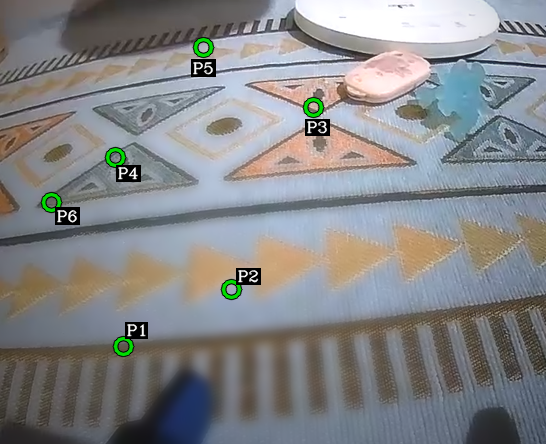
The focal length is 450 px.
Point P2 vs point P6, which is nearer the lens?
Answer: Point P2
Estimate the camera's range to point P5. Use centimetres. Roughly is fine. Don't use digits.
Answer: Thirty-one centimetres
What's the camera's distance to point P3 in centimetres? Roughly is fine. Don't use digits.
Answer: Twenty-four centimetres
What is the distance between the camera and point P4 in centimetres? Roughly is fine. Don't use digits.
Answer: Twenty-three centimetres
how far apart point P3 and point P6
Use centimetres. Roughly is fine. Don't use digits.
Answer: Fifteen centimetres
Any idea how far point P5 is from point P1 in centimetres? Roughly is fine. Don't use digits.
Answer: Twenty-three centimetres
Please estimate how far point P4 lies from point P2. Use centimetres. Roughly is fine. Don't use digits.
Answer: Eleven centimetres
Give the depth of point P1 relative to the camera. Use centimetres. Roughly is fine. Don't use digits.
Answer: Fifteen centimetres
